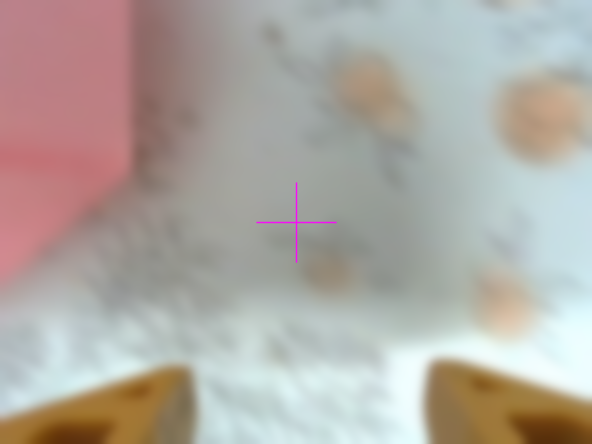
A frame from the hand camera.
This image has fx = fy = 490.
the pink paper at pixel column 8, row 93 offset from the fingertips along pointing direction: 4.1 cm
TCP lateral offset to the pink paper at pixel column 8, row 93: 7.0 cm to the left
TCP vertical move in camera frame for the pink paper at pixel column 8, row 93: up
